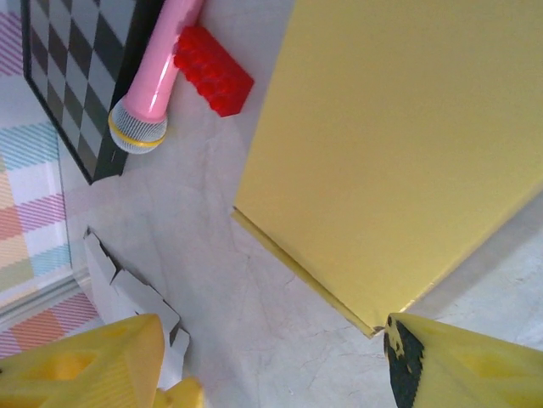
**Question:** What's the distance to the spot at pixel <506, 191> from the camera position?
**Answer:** approximately 13.1 cm

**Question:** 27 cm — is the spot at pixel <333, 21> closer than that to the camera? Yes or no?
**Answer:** yes

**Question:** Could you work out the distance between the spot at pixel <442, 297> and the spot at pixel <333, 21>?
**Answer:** approximately 16.7 cm

